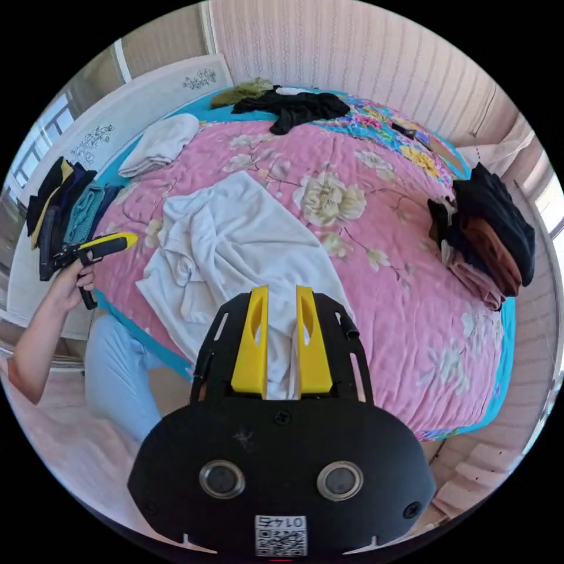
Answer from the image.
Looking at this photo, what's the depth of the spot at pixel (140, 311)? 280 millimetres
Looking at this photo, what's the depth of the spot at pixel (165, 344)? 266 millimetres
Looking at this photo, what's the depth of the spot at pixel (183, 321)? 270 millimetres
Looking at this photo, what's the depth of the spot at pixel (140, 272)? 305 millimetres
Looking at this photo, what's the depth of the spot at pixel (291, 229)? 328 millimetres
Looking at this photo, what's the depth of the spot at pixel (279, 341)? 253 millimetres
